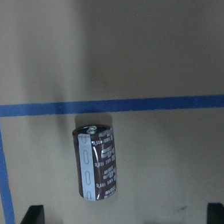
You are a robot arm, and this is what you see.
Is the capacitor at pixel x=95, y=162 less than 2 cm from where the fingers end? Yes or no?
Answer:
no
